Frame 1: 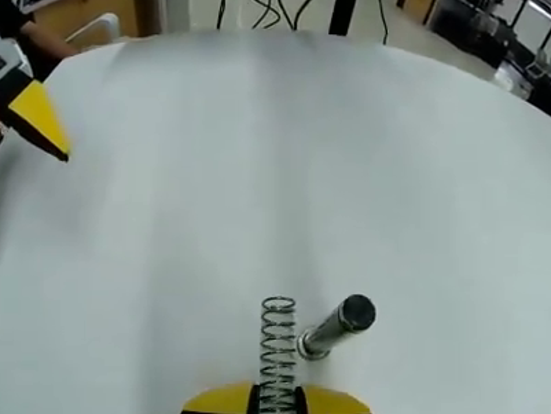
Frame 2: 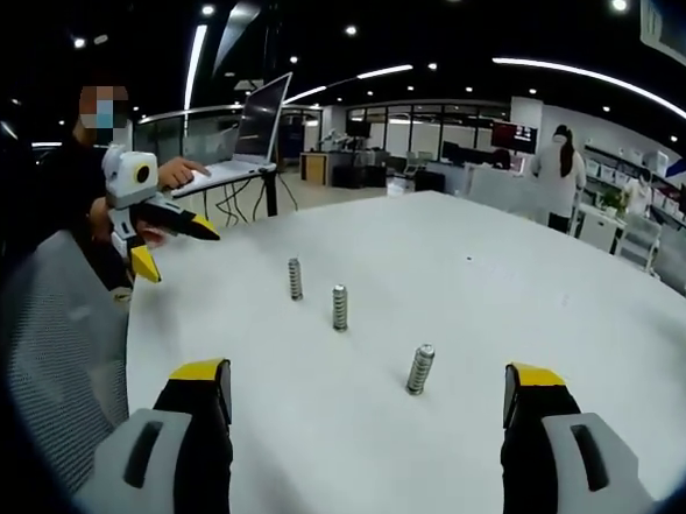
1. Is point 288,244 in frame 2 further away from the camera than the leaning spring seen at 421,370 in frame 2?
yes
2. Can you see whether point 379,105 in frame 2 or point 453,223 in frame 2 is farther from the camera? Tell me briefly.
point 379,105 in frame 2
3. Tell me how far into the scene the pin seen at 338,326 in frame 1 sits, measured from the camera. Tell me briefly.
Depth: 8.2 centimeters.
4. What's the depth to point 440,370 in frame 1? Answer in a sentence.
The camera is 12.1 centimeters from point 440,370 in frame 1.
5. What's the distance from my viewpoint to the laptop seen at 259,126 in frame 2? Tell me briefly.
Estimated at 58.1 centimeters.
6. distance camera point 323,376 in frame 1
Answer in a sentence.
I'd say 11.7 centimeters.
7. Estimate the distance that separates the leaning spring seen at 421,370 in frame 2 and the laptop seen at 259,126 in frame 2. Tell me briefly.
~66.9 centimeters
